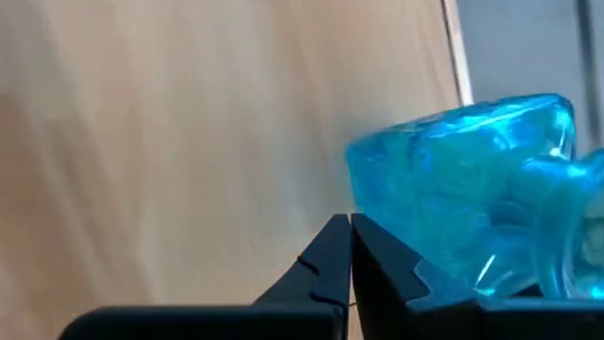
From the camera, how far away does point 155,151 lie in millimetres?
178

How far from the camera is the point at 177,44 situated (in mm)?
174

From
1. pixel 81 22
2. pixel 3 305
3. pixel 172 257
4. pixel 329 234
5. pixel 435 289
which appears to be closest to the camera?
pixel 435 289

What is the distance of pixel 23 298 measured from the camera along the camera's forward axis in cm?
21.1

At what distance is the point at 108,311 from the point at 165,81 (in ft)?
0.514

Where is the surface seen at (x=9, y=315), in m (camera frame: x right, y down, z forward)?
(-0.166, 0.082, 0.210)

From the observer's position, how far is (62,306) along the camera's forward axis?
21.7 cm

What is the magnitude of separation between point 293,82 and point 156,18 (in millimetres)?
72

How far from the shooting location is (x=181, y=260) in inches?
7.39

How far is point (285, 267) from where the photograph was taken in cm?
20.3

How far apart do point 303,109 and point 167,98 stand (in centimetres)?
6.8

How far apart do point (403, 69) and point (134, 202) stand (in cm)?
16.1

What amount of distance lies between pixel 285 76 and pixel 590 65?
1.682 metres

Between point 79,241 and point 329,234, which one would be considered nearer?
point 329,234

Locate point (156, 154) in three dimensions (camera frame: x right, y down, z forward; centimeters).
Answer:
(-7.1, -0.8, 17.8)

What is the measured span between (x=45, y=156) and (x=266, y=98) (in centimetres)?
12.8

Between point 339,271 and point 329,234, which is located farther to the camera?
point 329,234

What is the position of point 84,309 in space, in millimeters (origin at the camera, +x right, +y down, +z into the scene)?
(-130, 84, 220)

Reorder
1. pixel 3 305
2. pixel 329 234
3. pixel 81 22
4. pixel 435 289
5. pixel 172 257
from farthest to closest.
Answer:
pixel 3 305, pixel 172 257, pixel 81 22, pixel 329 234, pixel 435 289

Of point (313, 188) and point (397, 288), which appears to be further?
point (313, 188)

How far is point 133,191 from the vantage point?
0.177 meters

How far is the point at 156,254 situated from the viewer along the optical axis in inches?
7.25

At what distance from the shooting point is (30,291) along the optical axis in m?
0.211
